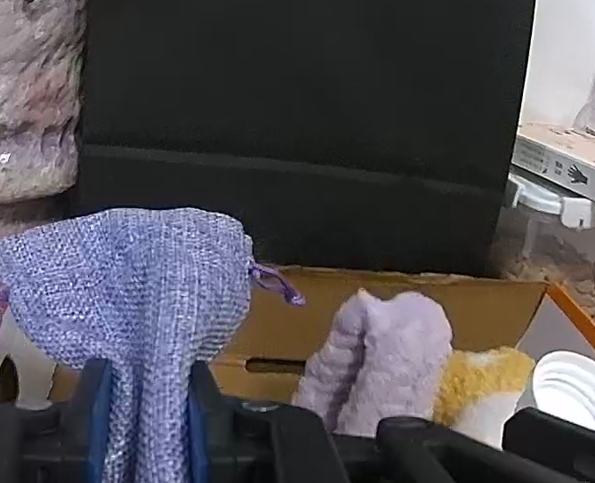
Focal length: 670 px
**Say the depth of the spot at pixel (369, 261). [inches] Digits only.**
15.9

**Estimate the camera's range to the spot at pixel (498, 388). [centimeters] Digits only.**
31.4

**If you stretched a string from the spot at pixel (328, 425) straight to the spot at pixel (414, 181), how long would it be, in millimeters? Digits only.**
163

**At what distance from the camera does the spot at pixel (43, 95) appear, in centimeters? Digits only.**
33.9

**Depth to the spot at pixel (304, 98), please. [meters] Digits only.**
0.368

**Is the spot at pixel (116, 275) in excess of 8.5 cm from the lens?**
yes

